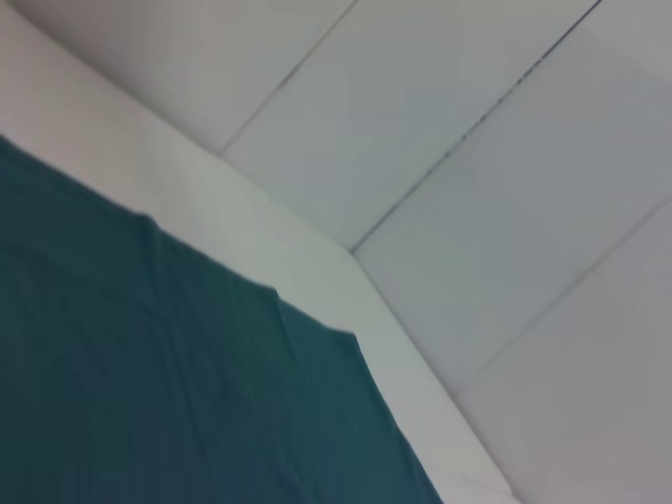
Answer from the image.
Measured from the camera, the point at 259,68 is 1025 millimetres away.
The depth gap between the point at 78,176 and the farther point at 365,205 is 690 millimetres.
From where the picture was taken, the point at 161,44 is about 943 millimetres away.
Out of the point at 336,455 and the point at 482,316, the one further from the camera is the point at 482,316.
The point at 378,361 and the point at 336,455 sit about 345 millimetres from each other.
